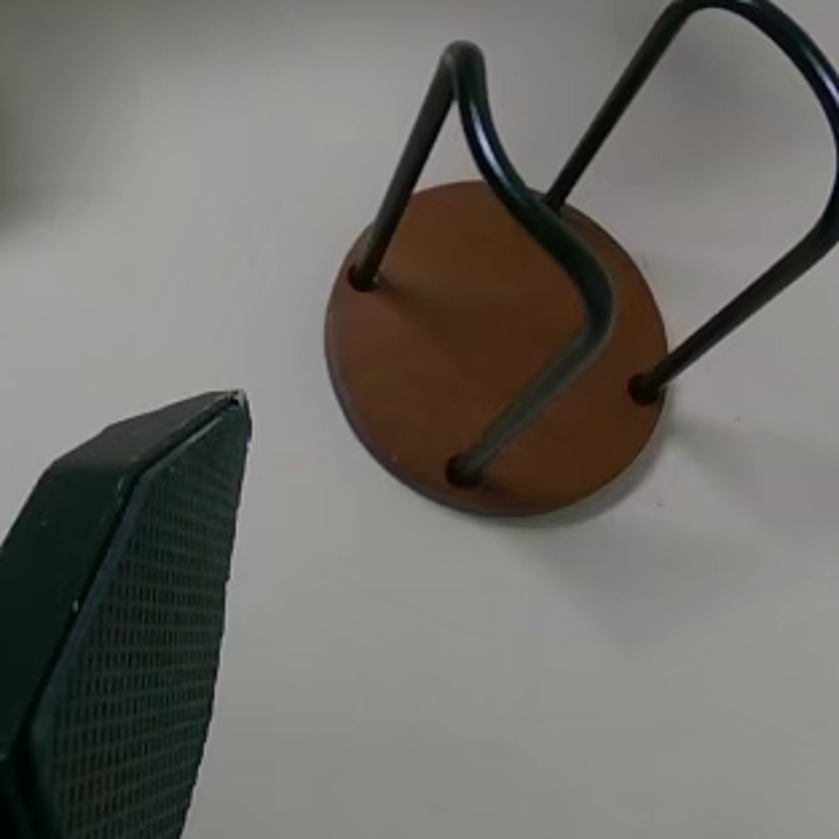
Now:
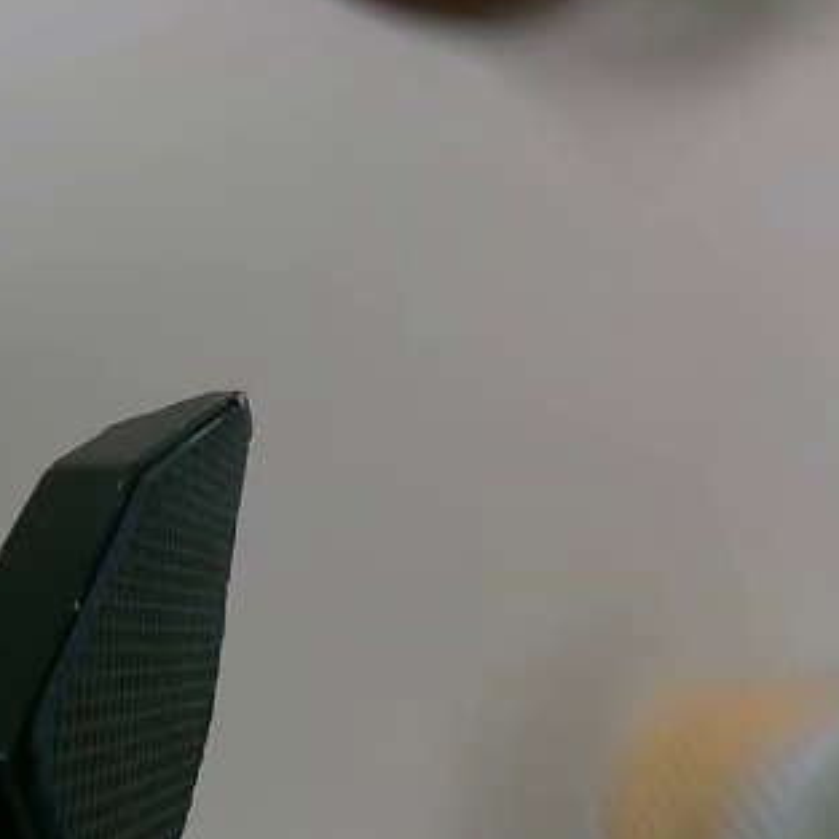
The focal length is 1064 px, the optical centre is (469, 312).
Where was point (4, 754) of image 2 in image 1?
on the gripper
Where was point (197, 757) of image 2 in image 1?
on the gripper
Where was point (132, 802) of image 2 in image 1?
on the gripper
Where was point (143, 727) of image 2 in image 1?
on the gripper
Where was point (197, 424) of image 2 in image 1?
on the gripper
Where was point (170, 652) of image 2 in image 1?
on the gripper
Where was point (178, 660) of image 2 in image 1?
on the gripper
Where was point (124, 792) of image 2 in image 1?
on the gripper
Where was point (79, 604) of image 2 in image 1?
on the gripper
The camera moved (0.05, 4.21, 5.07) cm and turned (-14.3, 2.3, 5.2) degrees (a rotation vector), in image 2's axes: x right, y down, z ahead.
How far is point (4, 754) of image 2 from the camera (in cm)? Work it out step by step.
Match in image 1: it moves with the camera, so can't triangulate
Depth by eye ≈ 5.6 cm
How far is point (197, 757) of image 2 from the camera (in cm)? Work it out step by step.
Match in image 1: it moves with the camera, so can't triangulate
Depth by eye ≈ 8.6 cm
